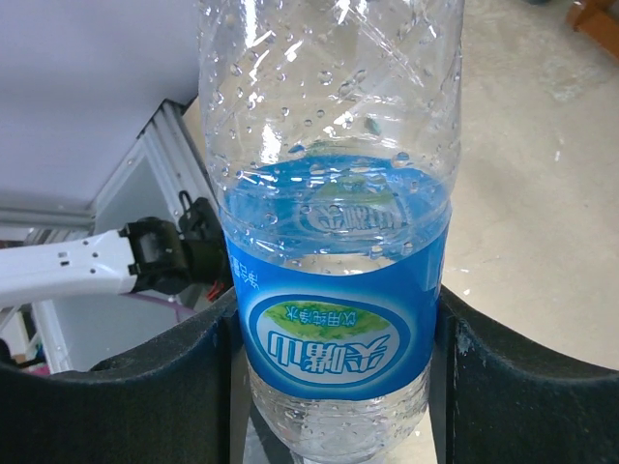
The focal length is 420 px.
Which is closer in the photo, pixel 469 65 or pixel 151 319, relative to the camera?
pixel 469 65

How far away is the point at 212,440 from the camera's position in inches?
3.47

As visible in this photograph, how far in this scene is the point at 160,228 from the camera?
1.735 ft

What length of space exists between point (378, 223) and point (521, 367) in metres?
0.034

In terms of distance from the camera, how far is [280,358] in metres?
0.093

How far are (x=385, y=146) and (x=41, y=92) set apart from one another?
2.270 feet

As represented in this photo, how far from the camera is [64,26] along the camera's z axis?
0.555 meters

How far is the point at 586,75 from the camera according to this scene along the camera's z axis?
36.0cm

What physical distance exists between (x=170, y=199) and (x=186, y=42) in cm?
24.4

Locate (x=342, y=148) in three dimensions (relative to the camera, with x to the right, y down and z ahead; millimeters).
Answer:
(6, -15, 75)

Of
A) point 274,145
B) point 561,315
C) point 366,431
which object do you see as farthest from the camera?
point 561,315

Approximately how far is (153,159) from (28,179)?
0.210 meters

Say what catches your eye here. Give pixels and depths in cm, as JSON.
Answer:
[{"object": "blue-labelled bottle", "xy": [333, 193], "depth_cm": 7.5}]

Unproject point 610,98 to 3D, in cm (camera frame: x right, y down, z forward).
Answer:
(26.8, -12.0, 34.8)

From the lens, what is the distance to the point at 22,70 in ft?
1.906

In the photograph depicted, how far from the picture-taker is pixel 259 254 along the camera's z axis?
0.082 meters

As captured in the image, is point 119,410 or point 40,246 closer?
point 119,410

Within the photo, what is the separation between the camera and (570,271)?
362mm
